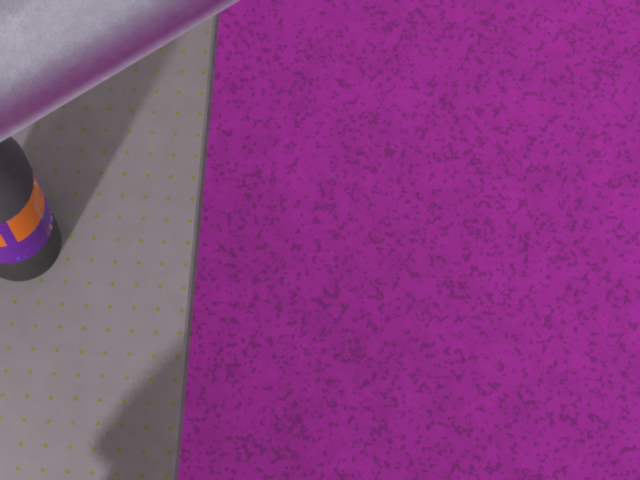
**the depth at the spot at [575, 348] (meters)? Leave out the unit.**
1.93

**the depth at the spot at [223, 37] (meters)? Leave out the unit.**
2.08

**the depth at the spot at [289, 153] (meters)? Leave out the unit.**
2.03

